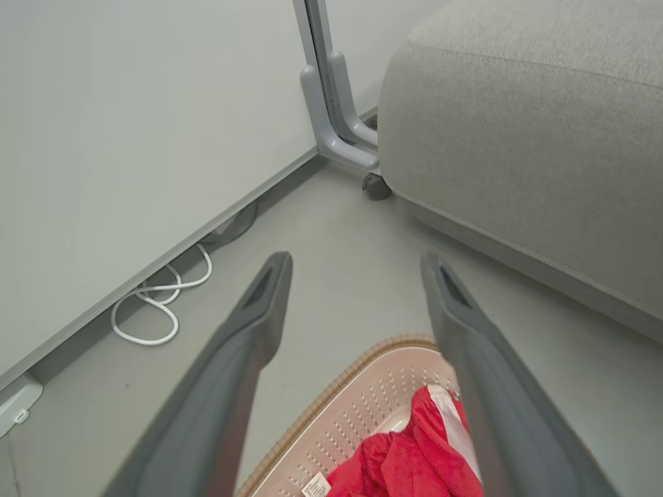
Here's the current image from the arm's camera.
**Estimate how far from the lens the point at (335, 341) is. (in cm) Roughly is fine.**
That's 53 centimetres.

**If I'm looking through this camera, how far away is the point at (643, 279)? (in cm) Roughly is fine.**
Roughly 31 centimetres.

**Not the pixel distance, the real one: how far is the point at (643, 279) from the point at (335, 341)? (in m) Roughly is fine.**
Around 0.40 metres.

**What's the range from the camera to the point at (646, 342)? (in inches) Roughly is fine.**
16 inches.

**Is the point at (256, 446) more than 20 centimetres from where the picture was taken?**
yes

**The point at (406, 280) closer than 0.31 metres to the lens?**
no

